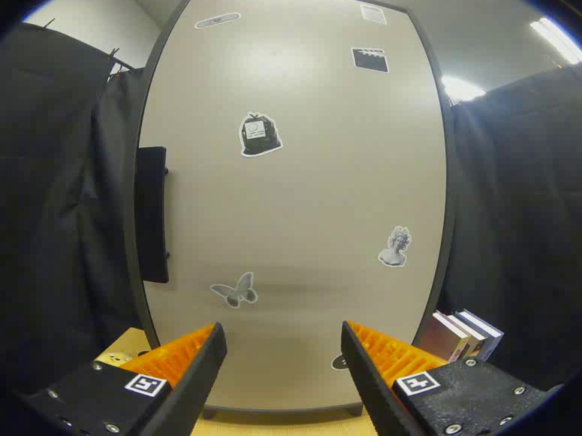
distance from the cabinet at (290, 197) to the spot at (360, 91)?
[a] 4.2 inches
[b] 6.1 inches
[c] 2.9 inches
b
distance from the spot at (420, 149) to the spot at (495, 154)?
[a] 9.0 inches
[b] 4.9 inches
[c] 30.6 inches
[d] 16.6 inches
c
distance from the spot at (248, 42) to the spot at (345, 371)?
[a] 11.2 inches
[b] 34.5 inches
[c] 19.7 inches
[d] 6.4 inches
c
